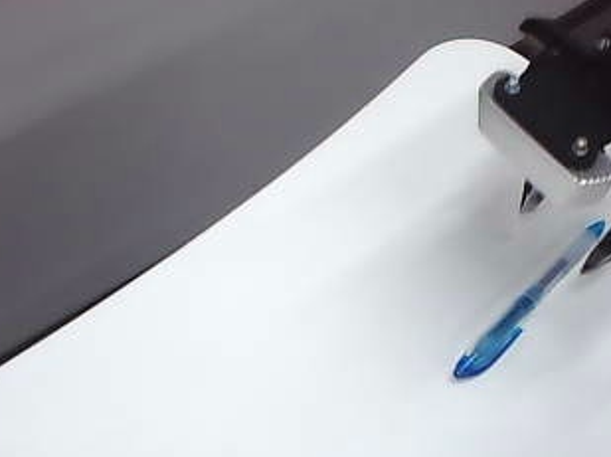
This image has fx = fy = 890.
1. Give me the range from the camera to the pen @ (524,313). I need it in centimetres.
Approximately 50.4 centimetres.
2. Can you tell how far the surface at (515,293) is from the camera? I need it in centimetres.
It's roughly 51.5 centimetres from the lens.
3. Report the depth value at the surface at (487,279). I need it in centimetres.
Depth: 51.8 centimetres.
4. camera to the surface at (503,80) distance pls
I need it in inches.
Roughly 16.8 inches from the viewpoint.
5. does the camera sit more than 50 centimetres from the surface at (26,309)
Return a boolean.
true
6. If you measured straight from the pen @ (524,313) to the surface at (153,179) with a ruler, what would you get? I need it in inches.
Roughly 25.3 inches.
